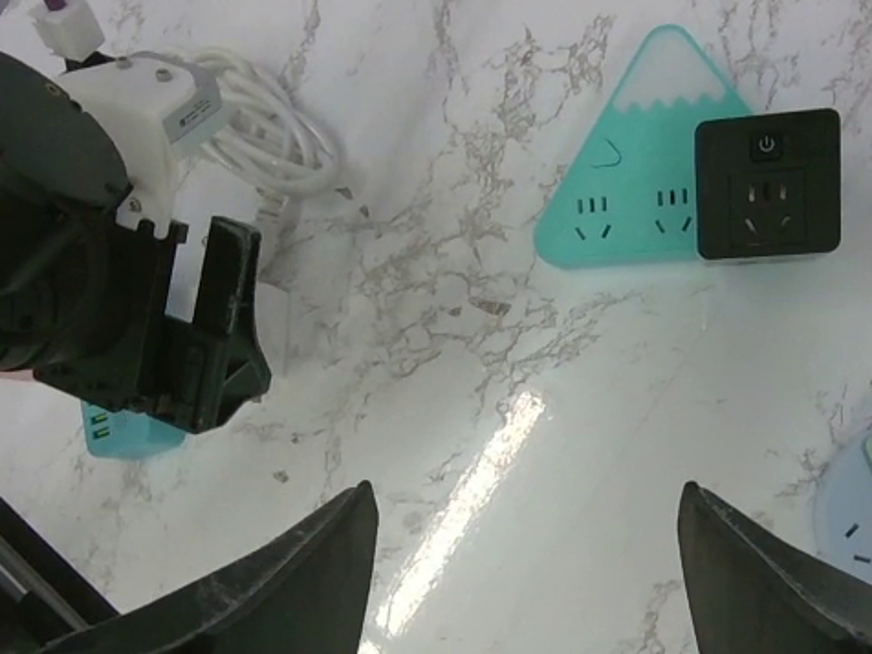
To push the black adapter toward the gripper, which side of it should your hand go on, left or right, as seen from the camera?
right
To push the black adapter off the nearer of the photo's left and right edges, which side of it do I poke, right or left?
left
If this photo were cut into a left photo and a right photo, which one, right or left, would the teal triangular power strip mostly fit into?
right
